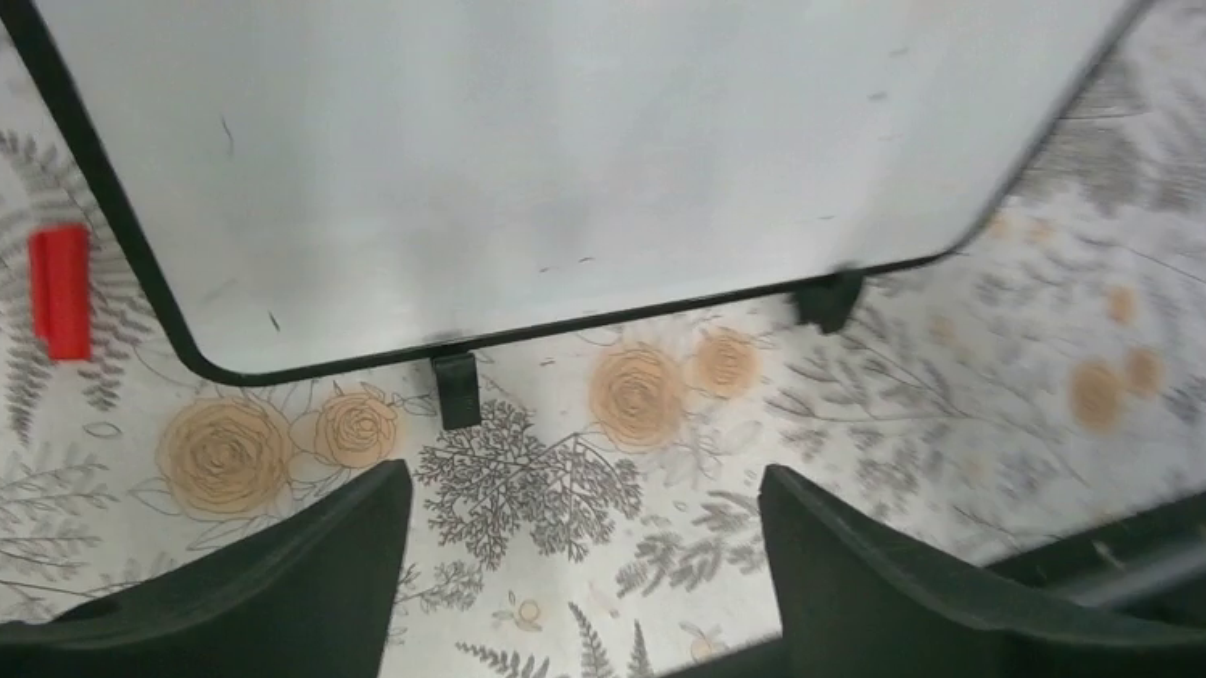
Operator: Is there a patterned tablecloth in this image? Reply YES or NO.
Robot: YES
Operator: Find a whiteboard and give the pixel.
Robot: (557, 144)
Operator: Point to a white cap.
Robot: I can't see the white cap here.
